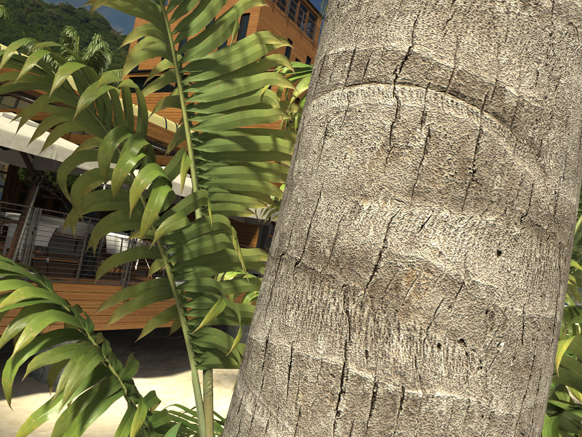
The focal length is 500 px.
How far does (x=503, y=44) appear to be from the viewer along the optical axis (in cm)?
57

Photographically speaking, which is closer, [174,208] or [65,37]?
[174,208]

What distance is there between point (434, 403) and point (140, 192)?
4.23 ft

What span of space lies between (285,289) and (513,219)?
271 millimetres

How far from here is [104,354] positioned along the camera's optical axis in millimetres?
2147

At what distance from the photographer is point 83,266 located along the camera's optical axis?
8400 millimetres

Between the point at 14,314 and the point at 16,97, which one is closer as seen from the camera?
the point at 14,314

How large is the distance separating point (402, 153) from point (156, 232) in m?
1.19

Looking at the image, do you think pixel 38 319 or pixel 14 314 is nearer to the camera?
pixel 38 319

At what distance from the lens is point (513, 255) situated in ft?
1.78

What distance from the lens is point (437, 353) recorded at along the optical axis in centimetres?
52

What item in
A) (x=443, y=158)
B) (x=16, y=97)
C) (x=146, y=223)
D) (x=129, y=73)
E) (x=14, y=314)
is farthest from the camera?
(x=129, y=73)

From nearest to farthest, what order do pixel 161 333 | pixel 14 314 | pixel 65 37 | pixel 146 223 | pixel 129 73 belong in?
pixel 146 223, pixel 14 314, pixel 161 333, pixel 129 73, pixel 65 37

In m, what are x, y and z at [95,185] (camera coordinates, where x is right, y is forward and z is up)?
(-0.85, 2.21, 0.10)

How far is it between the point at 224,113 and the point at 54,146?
5.59 metres

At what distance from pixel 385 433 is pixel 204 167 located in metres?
1.70

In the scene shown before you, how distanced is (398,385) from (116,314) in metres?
1.95

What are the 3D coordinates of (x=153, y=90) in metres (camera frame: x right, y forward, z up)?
(-0.64, 2.33, 0.55)

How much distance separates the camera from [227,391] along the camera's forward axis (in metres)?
9.67

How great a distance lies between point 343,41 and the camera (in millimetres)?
657

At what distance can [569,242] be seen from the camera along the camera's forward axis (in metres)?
0.60

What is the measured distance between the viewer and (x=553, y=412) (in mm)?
1577

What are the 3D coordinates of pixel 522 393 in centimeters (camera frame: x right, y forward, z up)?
(25, 55, -20)
